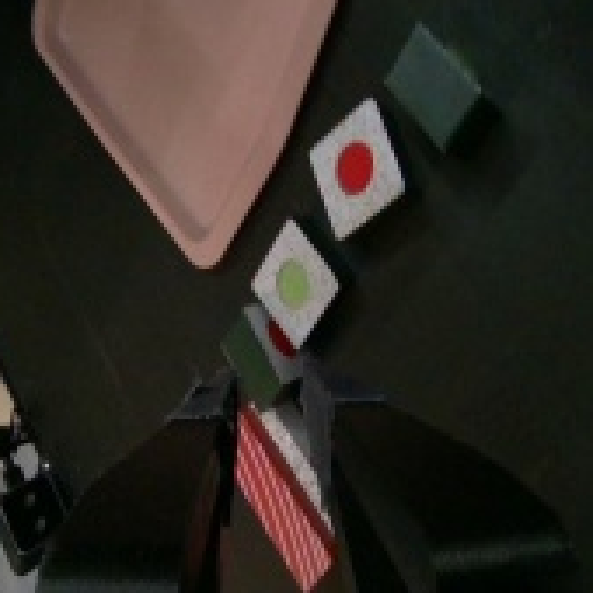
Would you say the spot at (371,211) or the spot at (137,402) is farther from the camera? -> The spot at (137,402) is further away.
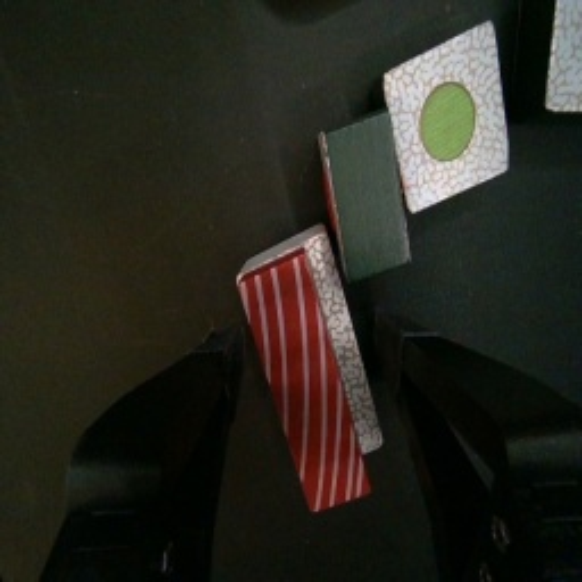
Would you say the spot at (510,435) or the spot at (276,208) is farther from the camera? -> The spot at (276,208) is further away.
